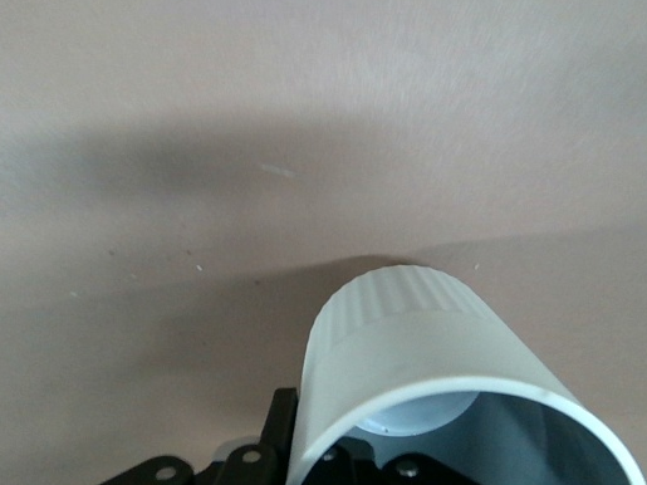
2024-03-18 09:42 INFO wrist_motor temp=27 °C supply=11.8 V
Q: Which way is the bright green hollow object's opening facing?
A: It's white, not green; towards the camera.
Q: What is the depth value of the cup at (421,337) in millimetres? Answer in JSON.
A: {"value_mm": 126}
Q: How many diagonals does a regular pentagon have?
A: A regular pentagon has five diagonals.
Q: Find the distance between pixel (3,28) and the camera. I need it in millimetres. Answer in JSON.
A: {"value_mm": 195}
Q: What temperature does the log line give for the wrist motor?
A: The wrist motor temperature is 27 °C.
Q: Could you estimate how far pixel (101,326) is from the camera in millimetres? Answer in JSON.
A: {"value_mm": 229}
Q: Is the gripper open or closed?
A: Can't tell from this view.
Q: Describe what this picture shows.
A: A white, hollow, cup-like object with a ribbed end rests on a plain brownish surface, with black gripper parts with screws at the bottom edge.
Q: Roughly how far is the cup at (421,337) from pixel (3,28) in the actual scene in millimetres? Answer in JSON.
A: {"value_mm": 202}
